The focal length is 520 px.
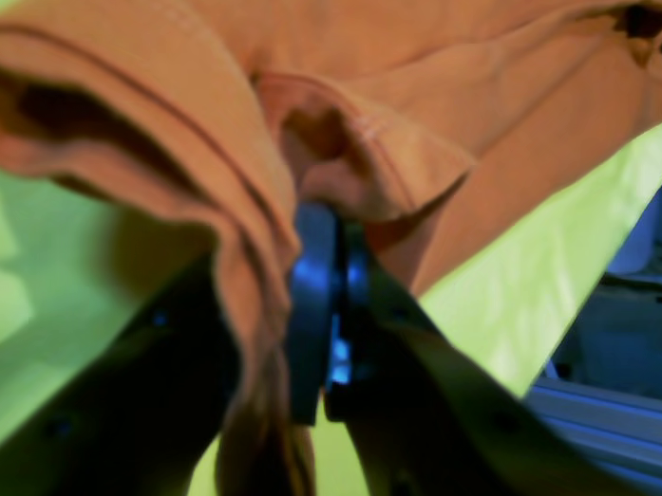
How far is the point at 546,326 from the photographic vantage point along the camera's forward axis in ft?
1.04

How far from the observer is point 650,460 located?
353mm

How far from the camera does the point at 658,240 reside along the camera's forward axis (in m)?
1.61

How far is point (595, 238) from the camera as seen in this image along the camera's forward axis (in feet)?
1.22
